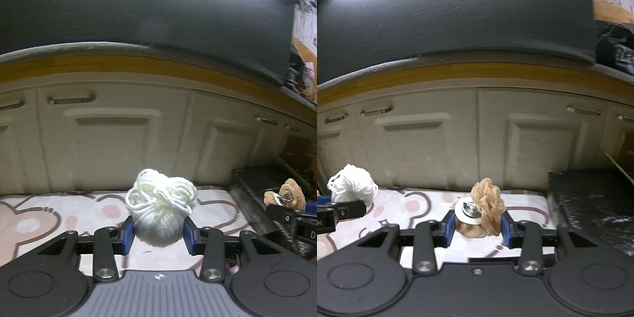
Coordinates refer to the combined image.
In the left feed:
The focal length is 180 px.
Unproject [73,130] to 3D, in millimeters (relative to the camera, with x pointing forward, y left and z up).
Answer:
(380, 193, 66)

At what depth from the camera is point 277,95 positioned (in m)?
0.421

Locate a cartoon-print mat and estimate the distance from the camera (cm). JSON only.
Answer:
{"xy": [50, 214], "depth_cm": 36.9}

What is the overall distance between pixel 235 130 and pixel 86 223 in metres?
0.465

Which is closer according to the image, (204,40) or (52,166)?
(204,40)

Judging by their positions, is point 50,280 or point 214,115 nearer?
point 50,280

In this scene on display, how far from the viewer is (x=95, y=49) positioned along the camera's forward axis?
0.893ft

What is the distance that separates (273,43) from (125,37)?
361mm

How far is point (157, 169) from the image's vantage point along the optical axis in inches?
19.52

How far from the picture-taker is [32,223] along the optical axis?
13.23 inches

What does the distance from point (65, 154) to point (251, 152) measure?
55.9 cm

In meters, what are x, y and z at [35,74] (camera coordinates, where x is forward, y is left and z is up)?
(0.265, 0.237, 0.171)

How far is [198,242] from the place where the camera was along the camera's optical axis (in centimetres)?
9.5

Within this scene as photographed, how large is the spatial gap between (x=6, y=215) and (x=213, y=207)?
573 millimetres

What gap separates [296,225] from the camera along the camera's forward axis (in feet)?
0.374

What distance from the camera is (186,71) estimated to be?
34.3 centimetres

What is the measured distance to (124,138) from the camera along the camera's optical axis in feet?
1.392

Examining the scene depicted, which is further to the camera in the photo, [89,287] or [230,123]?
[230,123]
